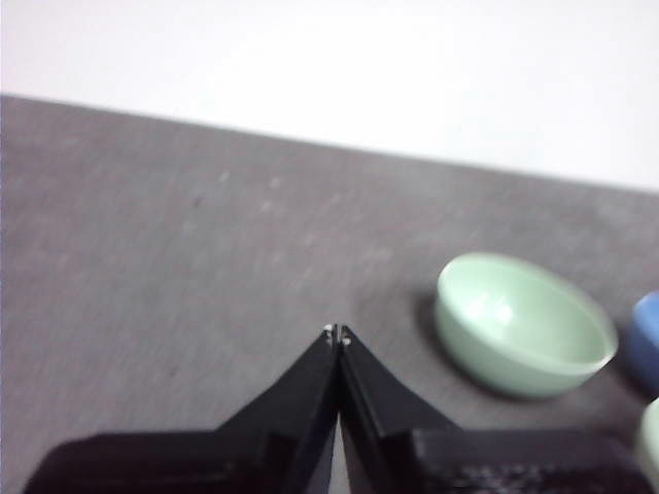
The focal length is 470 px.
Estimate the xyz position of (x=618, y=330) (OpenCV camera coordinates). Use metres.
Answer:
(0.294, 0.087, 0.492)

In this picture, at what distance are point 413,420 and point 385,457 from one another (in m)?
0.014

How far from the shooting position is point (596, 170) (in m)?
0.920

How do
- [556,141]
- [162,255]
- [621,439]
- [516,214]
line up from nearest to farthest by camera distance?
1. [621,439]
2. [162,255]
3. [516,214]
4. [556,141]

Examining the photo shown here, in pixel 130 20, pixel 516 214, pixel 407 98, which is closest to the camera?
pixel 130 20

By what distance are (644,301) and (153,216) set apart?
48.0 centimetres

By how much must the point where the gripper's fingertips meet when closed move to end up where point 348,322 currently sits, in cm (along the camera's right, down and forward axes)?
(1.0, 3.7, 26.6)

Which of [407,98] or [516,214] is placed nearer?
[516,214]

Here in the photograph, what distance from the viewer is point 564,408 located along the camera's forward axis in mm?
367

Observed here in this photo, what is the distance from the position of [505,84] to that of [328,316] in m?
0.602

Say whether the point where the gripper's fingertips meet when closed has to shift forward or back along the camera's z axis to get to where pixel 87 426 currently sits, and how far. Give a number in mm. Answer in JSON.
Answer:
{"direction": "forward", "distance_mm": 132}

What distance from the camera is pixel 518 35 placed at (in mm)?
764

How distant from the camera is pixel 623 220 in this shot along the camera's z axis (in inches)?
31.97

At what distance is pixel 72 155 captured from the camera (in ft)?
1.862

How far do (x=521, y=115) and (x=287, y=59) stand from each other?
0.425 meters

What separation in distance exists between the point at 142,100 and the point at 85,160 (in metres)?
0.185

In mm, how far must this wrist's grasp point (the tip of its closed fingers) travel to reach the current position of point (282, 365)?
217

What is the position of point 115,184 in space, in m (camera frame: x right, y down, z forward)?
(-0.248, -0.071, 0.528)

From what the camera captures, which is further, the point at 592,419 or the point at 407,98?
the point at 407,98

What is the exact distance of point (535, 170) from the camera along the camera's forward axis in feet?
2.974

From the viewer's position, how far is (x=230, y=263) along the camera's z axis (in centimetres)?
43.7

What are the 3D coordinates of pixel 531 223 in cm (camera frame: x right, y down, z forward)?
(29.1, -3.6, 70.1)

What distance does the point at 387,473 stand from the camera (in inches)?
2.72

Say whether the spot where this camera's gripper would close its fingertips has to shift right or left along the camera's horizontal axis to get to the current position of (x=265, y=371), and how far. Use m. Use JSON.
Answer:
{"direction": "left", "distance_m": 0.051}

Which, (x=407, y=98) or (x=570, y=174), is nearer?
(x=407, y=98)

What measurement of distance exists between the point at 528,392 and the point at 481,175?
0.600 meters

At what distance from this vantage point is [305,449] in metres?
0.081
